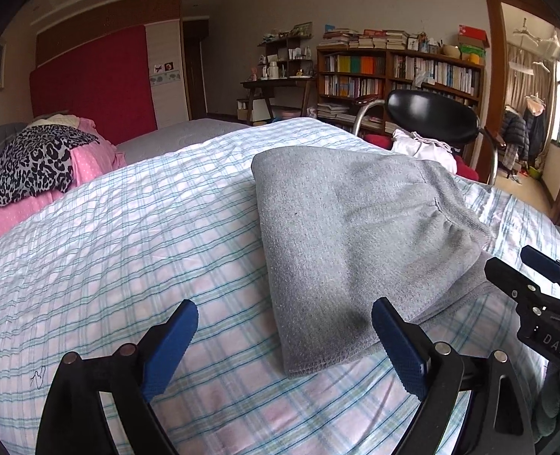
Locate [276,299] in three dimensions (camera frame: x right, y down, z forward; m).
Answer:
(-0.002, 0.049, 0.151)

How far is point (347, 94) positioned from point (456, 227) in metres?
2.31

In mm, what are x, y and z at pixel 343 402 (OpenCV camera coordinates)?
(41, 114, 117)

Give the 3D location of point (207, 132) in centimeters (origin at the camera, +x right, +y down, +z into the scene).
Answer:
(-56.7, -74.2, 164.5)

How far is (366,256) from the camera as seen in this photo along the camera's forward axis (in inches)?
6.63

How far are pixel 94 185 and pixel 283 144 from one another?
1.470 ft

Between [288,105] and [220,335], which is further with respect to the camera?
[288,105]

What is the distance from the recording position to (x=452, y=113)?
0.72 meters

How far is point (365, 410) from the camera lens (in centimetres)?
10.9

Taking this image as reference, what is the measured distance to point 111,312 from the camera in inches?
7.20

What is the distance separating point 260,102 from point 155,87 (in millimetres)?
1667

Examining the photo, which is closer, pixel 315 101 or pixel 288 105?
pixel 315 101

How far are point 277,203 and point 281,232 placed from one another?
31 mm

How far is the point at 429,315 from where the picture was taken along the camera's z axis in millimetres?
144

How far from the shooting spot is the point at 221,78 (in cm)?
390.1

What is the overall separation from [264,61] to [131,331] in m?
3.48

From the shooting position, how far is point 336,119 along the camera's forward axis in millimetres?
2143

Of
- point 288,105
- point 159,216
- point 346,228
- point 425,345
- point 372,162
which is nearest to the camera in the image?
point 425,345

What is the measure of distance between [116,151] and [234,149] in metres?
1.73

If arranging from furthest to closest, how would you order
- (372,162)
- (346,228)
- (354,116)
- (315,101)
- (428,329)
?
(315,101)
(354,116)
(372,162)
(346,228)
(428,329)

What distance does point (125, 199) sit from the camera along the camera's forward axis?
369 mm

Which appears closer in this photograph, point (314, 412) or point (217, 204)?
point (314, 412)

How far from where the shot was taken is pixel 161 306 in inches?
7.61
